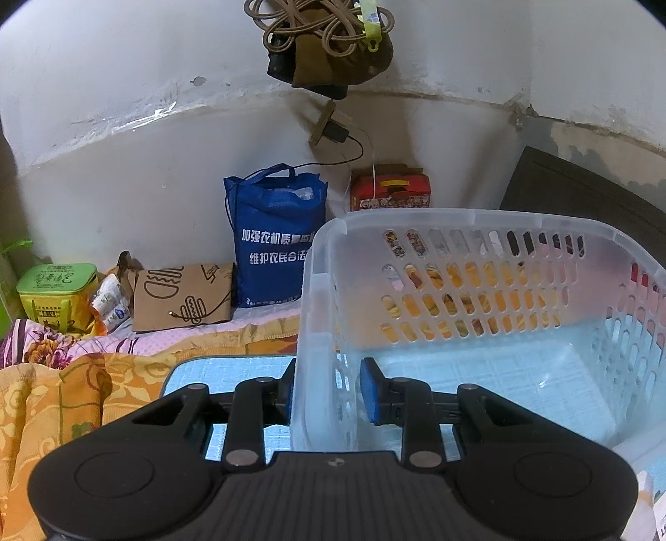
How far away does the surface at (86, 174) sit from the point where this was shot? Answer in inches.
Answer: Close to 24.0 in.
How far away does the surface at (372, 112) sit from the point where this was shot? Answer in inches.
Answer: Close to 31.6 in.
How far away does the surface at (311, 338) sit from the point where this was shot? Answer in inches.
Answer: Close to 4.9 in.
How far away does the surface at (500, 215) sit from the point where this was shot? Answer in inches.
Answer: Close to 7.9 in.
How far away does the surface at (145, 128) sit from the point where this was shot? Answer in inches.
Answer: Close to 24.3 in.
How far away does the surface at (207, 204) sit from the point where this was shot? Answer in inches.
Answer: Close to 31.5 in.
